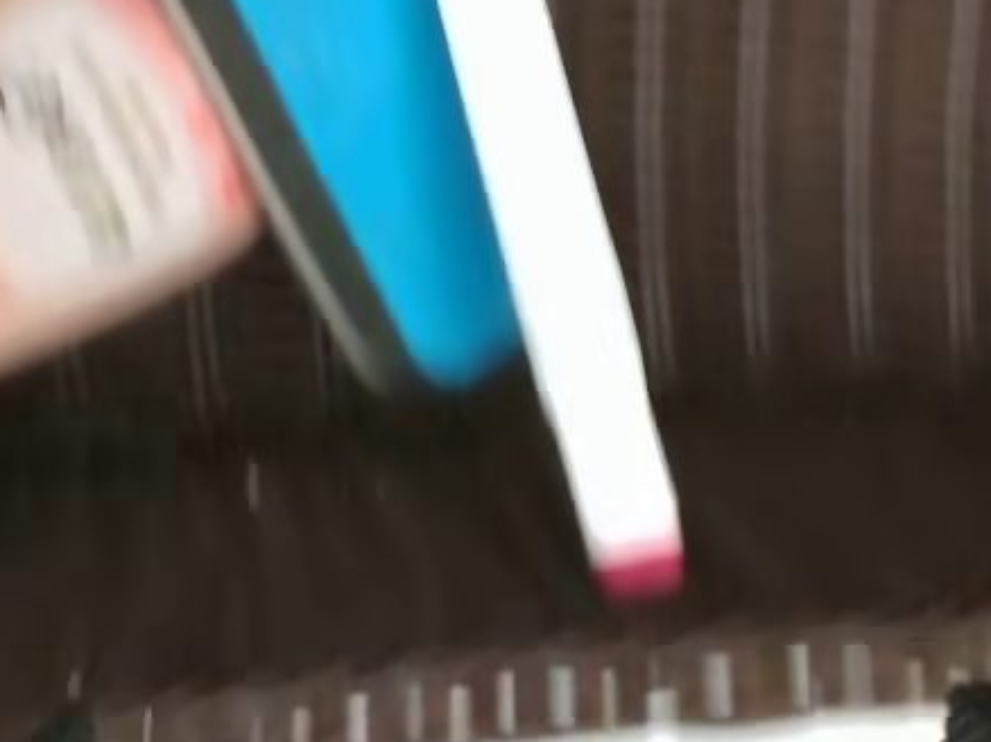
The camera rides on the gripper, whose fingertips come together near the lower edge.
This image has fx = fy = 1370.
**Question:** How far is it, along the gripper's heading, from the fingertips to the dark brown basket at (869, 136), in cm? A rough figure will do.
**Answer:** 17 centimetres in the pointing direction.

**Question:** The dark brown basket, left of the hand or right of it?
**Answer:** Right!

